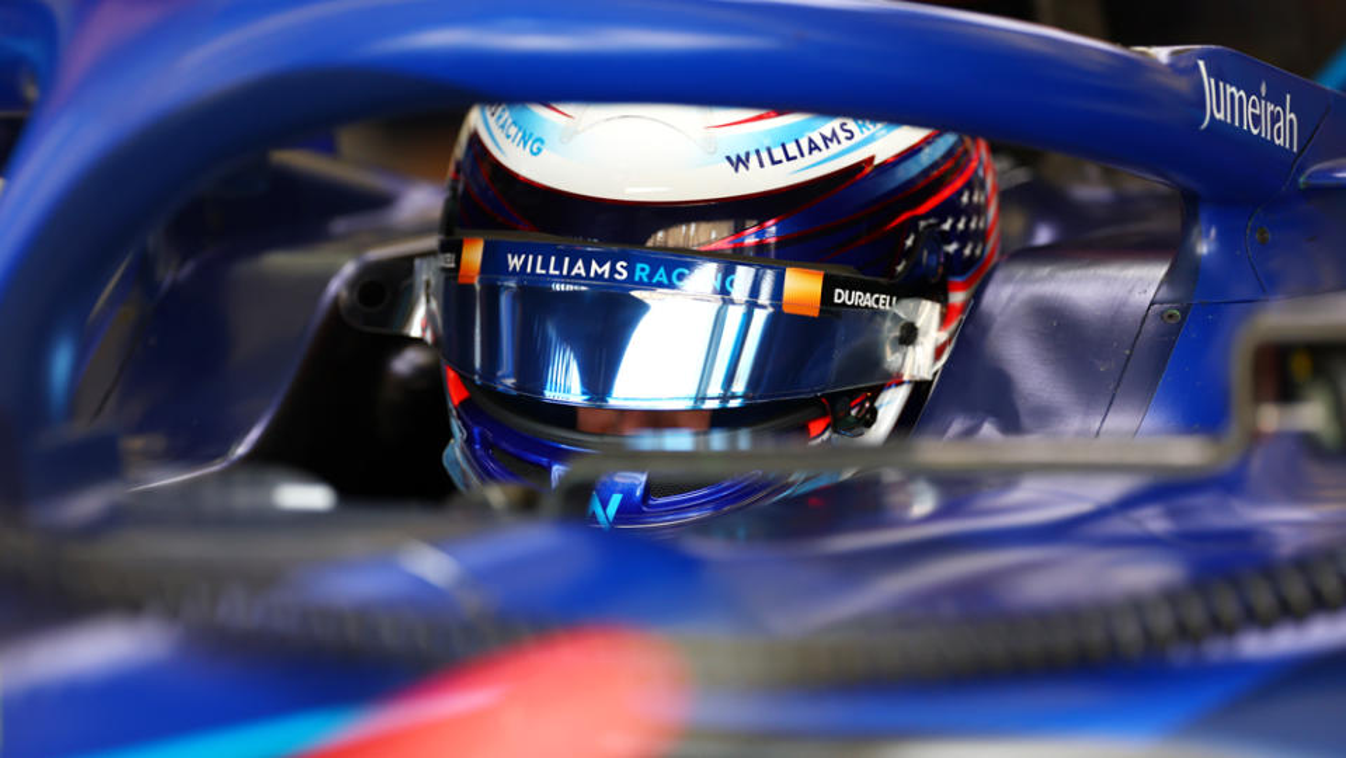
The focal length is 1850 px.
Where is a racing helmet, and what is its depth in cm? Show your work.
Location: (696, 285)
Opposite edges: (435, 336), (995, 235)
Size in pixels = sqrt((995 - 435)**2 + (336 - 235)**2) = 569 px
Physical size ~ 29.0 cm
Distance = focal length * physical size / size in pixels = 1850 * 29.0 / 569 = 94.3 cm
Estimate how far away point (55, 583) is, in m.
0.623
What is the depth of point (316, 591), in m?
0.606
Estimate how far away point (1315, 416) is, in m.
0.646
